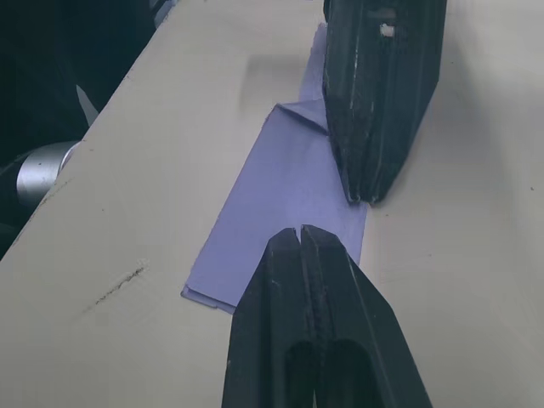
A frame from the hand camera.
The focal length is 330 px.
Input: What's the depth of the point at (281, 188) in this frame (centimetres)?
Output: Around 11.0 centimetres.
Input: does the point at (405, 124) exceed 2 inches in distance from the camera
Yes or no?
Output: Yes.
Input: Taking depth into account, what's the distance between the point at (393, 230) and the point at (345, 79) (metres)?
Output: Around 0.047 metres.
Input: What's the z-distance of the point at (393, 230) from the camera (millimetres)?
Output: Around 100 millimetres.
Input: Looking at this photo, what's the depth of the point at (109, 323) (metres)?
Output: Around 0.090 metres.
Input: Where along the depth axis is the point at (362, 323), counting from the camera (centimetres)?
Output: Around 6.1 centimetres.
